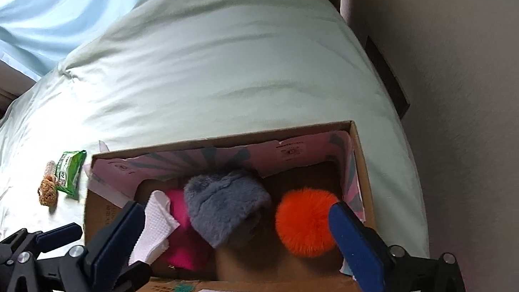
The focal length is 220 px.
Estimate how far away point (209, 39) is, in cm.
40.0
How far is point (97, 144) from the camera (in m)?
0.400
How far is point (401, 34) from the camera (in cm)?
35.0
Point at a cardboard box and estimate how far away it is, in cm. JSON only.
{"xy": [258, 285], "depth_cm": 21.0}
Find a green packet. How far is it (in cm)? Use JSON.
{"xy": [68, 167], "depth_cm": 36.5}
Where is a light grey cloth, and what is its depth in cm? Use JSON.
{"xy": [219, 201], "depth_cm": 20.1}
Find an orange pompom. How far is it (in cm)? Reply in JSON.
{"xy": [302, 227], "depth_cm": 18.8}
